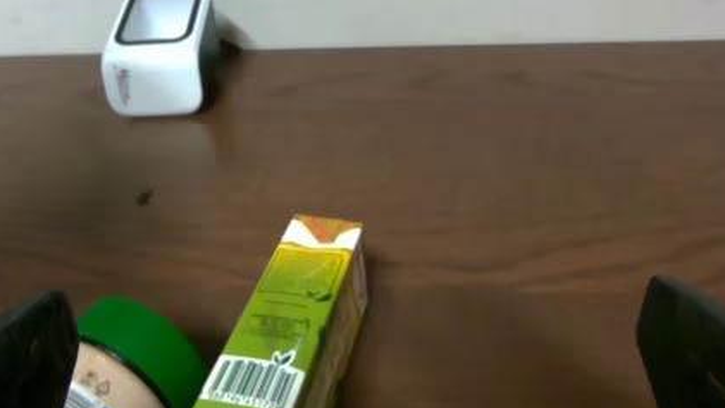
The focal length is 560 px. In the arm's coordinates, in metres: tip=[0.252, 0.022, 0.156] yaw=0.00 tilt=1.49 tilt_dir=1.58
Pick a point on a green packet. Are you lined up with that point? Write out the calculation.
Green packet: at (271, 388)
Spot straight below the gripper: below the image
Offset right in the image ≈ -0.037 m
Offset up in the image ≈ 0.065 m
Image right, in the arm's axes = (cos(yaw), sin(yaw)) = (cos(0.00), sin(0.00)) = (1.000, 0.000)
Image up, in the arm's axes = (-sin(yaw), cos(yaw)) = (0.000, 1.000)
Move = offset right · image right + offset up · image up = -0.037 · (1.000, 0.000) + 0.065 · (0.000, 1.000) = (-0.037, 0.065) m
Goal = tip + move = (0.252, 0.022) + (-0.037, 0.065) = (0.215, 0.087) m
Distance to move = √((-0.037)² + 0.065²) = 0.075 m
Lined up (within 0.02 m)? 0.075 ≥ 0.02, so no
